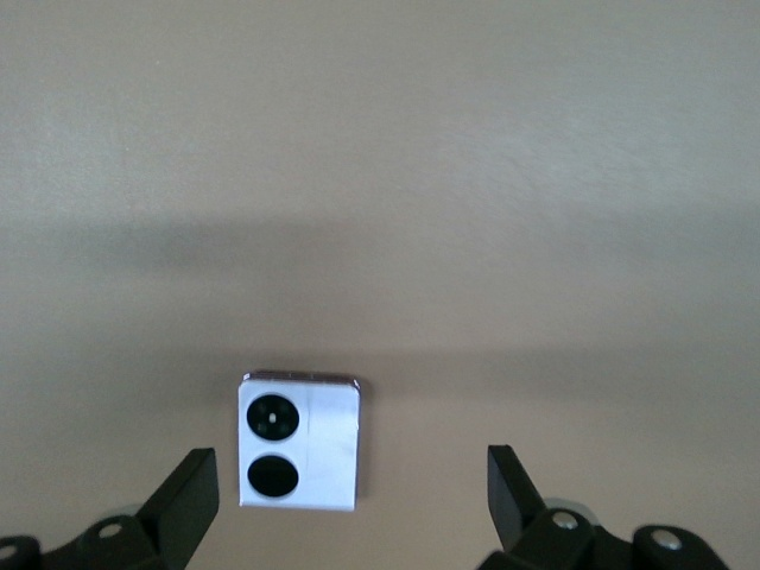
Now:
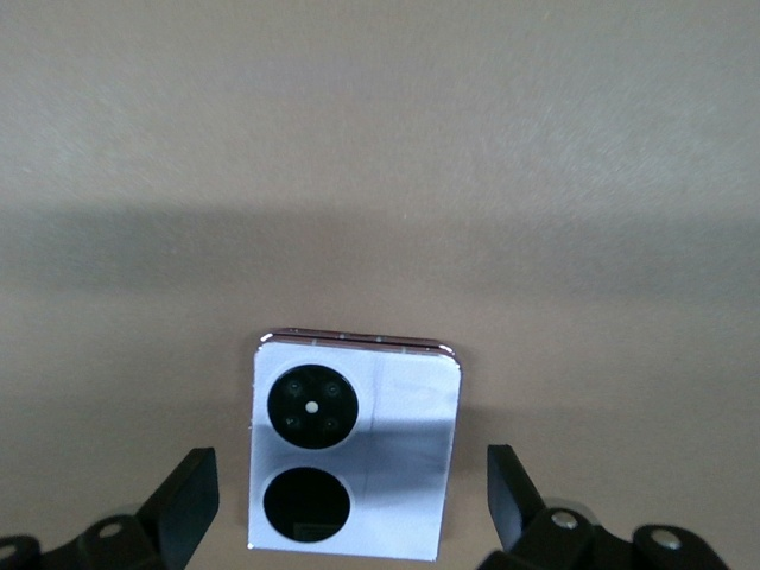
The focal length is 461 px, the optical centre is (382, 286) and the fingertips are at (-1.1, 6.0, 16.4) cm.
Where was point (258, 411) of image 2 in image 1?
[241, 420]
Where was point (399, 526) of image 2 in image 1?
[329, 489]
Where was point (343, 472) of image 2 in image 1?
[293, 456]
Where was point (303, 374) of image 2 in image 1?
[266, 399]
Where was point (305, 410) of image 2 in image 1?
[269, 419]
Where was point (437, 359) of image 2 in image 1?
[345, 389]
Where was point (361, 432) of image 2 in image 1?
[302, 432]
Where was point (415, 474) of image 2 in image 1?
[336, 457]
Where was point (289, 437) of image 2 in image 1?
[260, 435]
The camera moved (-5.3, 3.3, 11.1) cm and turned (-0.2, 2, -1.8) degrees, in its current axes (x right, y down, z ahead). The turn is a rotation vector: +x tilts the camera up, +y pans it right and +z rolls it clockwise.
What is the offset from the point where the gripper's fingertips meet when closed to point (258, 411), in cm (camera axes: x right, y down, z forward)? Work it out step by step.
Match in image 1: (241, 420)
Lens distortion: small
Corrected for the turn = (241, 420) rotated by (0.2, -2, 1.8) degrees = (219, 415)
Disparity in x = 219 - 258 = -39 px
Pixels from centre = 219 - 382 = -163 px
Depth = (focal length · move right - pixels from centre · move ahead) / disparity = (461 · (-5.3) - (-163) · 11.1) / (-39) = (-2443.3 - (-1809.3)) / (-39) = -634 / (-39) = 16.3 cm
Right of the camera = (x - centre x) · depth / focal length = (258 - 382) · 16.3 / 461 = -4.4 cm
Down from the camera = (y - centre y) · depth / focal length = (411 - 286) · 16.3 / 461 = 4.4 cm
Offset = (right, down, depth) - fingertips = (-4.4, 4.4, 16.3) - (-1.1, 6.0, 16.4) = (-3.3, -1.6, -0.1) cm
Between the fingers? maybe
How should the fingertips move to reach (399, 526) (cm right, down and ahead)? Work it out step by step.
Match in image 1: (329, 489)
Lens distortion: small
Corrected for the turn = (329, 489) rotated by (0.2, -2, 1.8) degrees = (306, 486)
Disparity in x = 306 - 399 = -93 px
Pixels from centre = 306 - 382 = -76 px
Depth = (focal length · move right - pixels from centre · move ahead) / disparity = (461 · (-5.3) - (-76) · 11.1) / (-93) = (-2443.3 - (-843.6)) / (-93) = -1599.7 / (-93) = 17.2 cm
Right of the camera = (x - centre x) · depth / focal length = (399 - 382) · 17.2 / 461 = 0.6 cm
Down from the camera = (y - centre y) · depth / focal length = (526 - 286) · 17.2 / 461 = 9.0 cm
Offset = (right, down, depth) - fingertips = (0.6, 9.0, 17.2) - (-1.1, 6.0, 16.4) = (1.7, 3.0, 0.8) cm
Between the fingers? no
